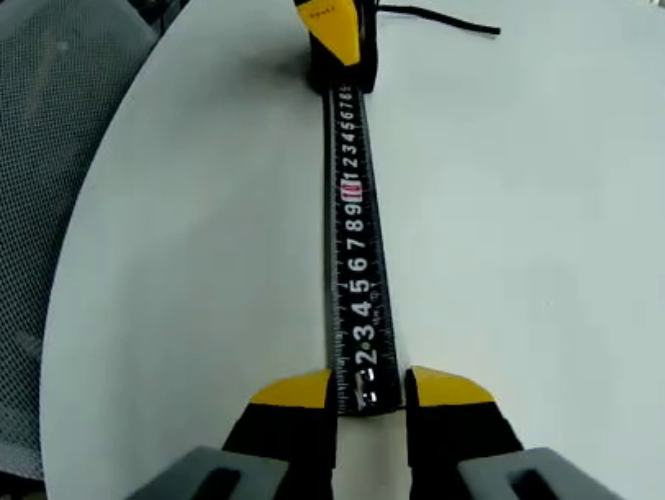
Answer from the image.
I want to know how far the spot at (642, 18) is from the camera. (in inches)

13.4 in.

Where along the depth axis is the spot at (575, 423), counting from the camera (inches)?

4.4 in.

Quick one: depth of the spot at (554, 141) (inches)?

7.4 in.

How far into the scene is the spot at (377, 233), counting from the camera (inches)?

6.2 in.

Camera-to-spot at (313, 313) range (inches)?

5.9 in.

Need depth of the spot at (164, 156) from the camera. (in inches)

8.2 in.

For this image, is the spot at (102, 113) less than 4.8 in away from the camera?

No.

